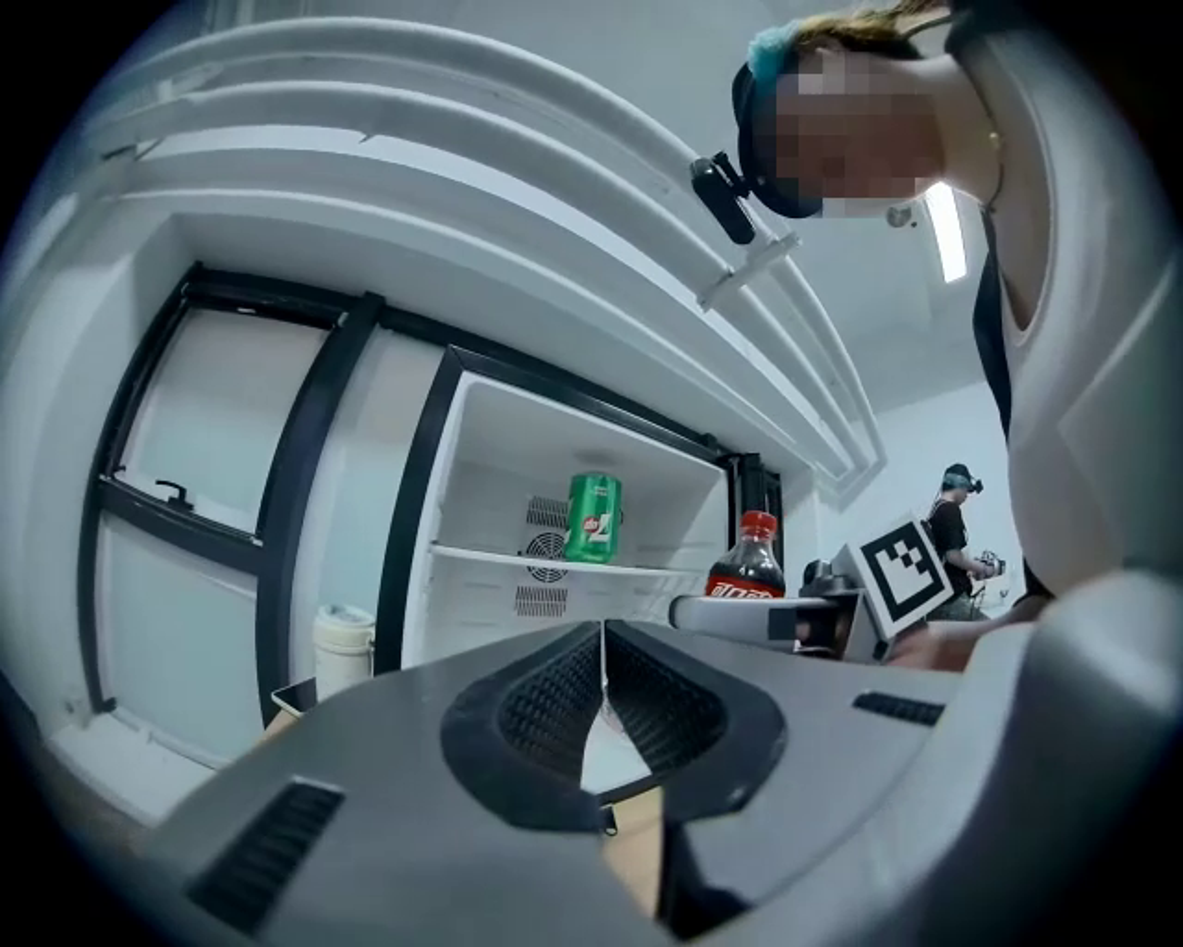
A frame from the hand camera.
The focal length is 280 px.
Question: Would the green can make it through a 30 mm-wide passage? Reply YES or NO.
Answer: NO.

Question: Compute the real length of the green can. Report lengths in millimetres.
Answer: 105 mm.

